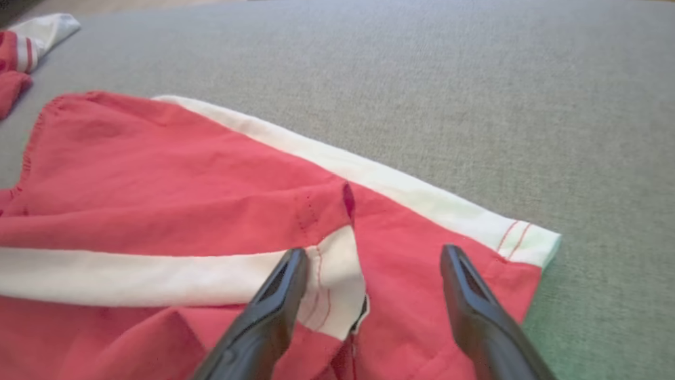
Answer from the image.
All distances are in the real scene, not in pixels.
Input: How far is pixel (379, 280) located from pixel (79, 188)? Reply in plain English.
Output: It's about 6.0 inches.
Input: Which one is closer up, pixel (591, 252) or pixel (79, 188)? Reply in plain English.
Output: Closer: pixel (591, 252)
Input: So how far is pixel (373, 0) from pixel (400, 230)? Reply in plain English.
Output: Roughly 9.1 inches.
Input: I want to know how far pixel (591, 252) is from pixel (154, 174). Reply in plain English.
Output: About 7.8 inches, straight-line.
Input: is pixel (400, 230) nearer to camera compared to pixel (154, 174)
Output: Yes
